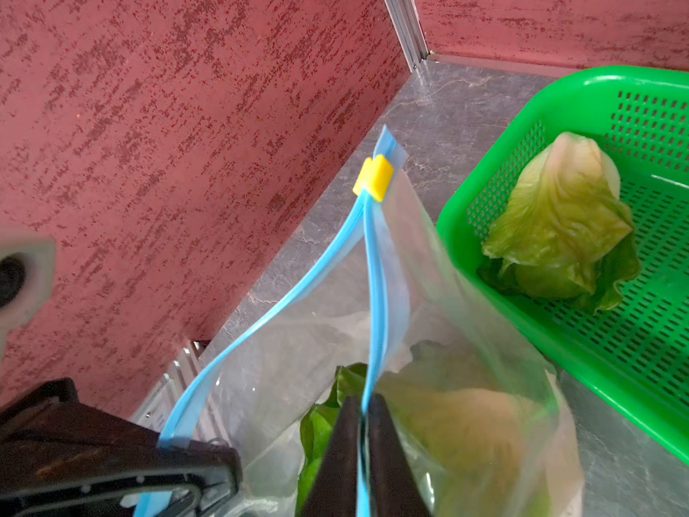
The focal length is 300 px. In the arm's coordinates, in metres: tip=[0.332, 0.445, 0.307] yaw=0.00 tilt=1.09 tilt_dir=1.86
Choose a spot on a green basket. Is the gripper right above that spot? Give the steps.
Green basket: pixel (684, 358)
Spot straight below the gripper: (491, 434)
Error right in the image ≈ 0.173 m
Error up in the image ≈ 0.053 m
Image right, in the arm's axes = (cos(yaw), sin(yaw)) = (cos(0.00), sin(0.00)) = (1.000, 0.000)
Image up, in the arm's axes = (-sin(yaw), cos(yaw)) = (0.000, 1.000)
Move = error right · image right + error up · image up = 0.173 · (1.000, 0.000) + 0.053 · (0.000, 1.000) = (0.173, 0.053) m
Goal = tip + move = (0.332, 0.445) + (0.173, 0.053) = (0.505, 0.498) m
Length of the move = √(0.173² + 0.053²) = 0.181 m
Lined up (within 0.02 m)? 0.181 ≥ 0.02, so no
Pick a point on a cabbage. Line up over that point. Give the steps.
Cabbage: pixel (560, 243)
Spot straight below the gripper: (491, 434)
Error right in the image ≈ 0.098 m
Error up in the image ≈ 0.127 m
Image right, in the arm's axes = (cos(yaw), sin(yaw)) = (cos(0.00), sin(0.00)) = (1.000, 0.000)
Image up, in the arm's axes = (-sin(yaw), cos(yaw)) = (0.000, 1.000)
Move = error right · image right + error up · image up = 0.098 · (1.000, 0.000) + 0.127 · (0.000, 1.000) = (0.098, 0.127) m
Goal = tip + move = (0.332, 0.445) + (0.098, 0.127) = (0.430, 0.572) m
Length of the move = √(0.098² + 0.127²) = 0.160 m
Lined up to begin with (within 0.02 m)? 0.160 ≥ 0.02, so no
